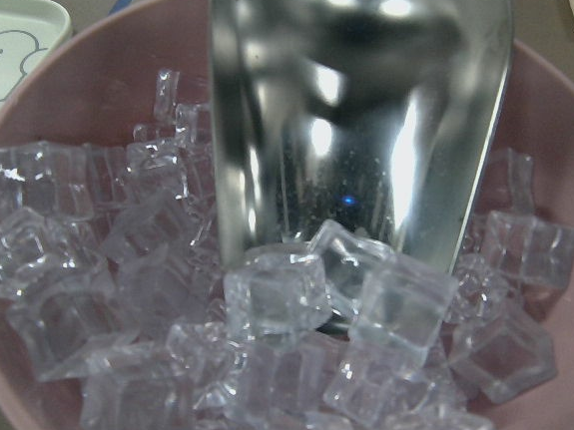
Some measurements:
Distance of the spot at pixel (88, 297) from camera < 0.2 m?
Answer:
Yes
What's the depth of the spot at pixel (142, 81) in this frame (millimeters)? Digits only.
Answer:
192
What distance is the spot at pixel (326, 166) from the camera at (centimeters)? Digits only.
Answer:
14.6
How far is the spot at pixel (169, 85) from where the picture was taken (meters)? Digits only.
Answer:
0.198
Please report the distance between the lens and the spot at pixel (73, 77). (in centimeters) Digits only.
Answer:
16.7
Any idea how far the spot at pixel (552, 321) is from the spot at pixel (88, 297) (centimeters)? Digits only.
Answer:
14.8
